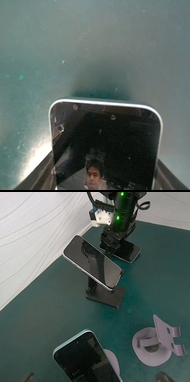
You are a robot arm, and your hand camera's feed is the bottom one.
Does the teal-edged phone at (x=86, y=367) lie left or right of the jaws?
Left
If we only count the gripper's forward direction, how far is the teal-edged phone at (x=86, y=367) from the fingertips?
0.093 m
